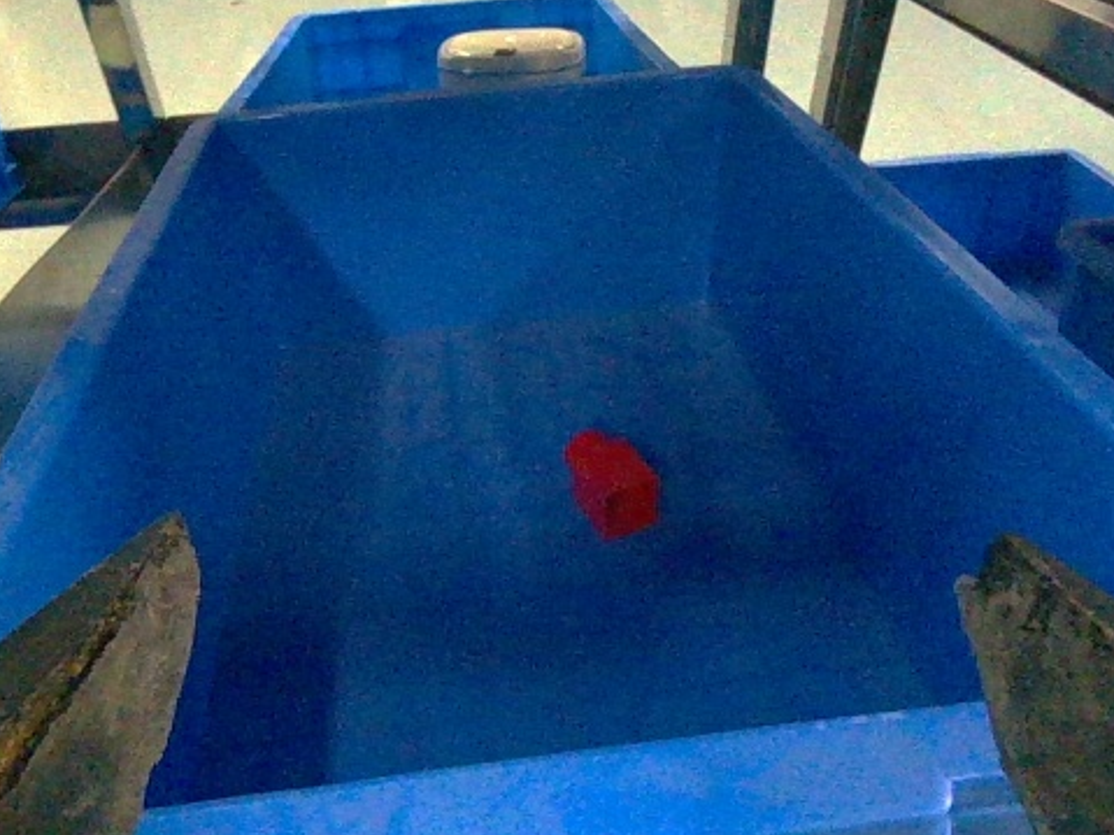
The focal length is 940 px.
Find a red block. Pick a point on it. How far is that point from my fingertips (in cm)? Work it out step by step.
Where the fingertips would meet: at (582, 550), depth ~ 10.1 cm
Red block: at (615, 480), depth ~ 47.8 cm
Ahead = object depth - fingertip depth = 47.8 - 10.1 = 37.7 cm
Right of the fingertips ~ 5.0 cm
Down from the fingertips ~ 4.9 cm
Total distance = sqrt(ahead**2 + right**2 + down**2) = sqrt(37.7**2 + 5.0**2 + 4.9**2) = 38.3 cm
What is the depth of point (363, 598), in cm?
46.7
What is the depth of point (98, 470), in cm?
33.2
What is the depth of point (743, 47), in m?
0.998
